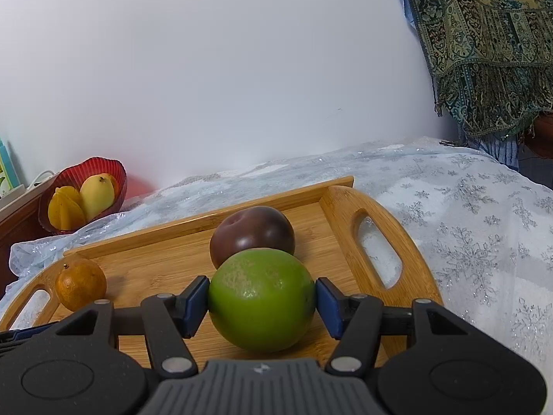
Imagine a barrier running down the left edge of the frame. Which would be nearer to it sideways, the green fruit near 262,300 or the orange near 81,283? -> the orange
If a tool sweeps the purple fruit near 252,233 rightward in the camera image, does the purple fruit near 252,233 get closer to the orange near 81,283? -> no
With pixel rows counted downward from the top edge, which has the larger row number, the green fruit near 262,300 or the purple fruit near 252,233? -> the green fruit
